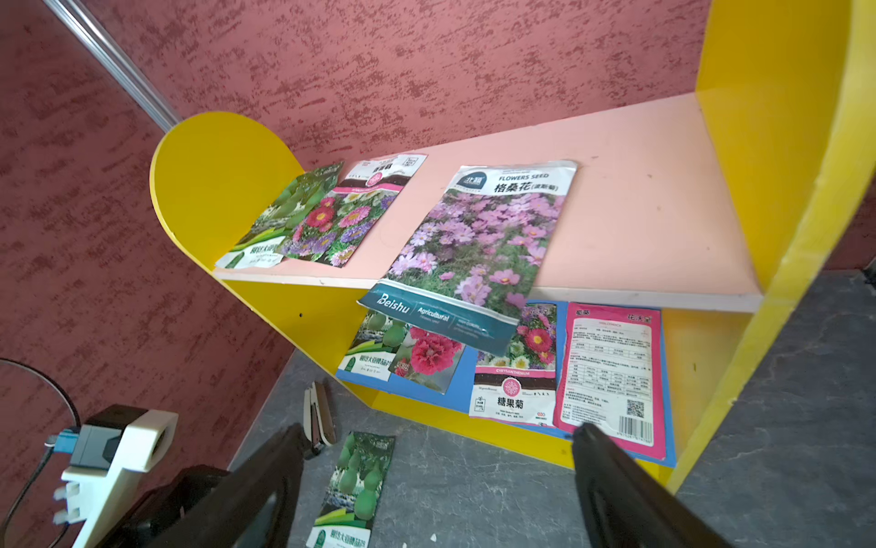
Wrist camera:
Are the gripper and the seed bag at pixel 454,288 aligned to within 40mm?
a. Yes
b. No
a
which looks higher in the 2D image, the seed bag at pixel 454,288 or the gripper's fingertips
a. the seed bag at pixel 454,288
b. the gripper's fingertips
a
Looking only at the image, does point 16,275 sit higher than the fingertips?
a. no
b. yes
b
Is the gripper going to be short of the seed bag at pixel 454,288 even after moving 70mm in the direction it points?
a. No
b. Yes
b
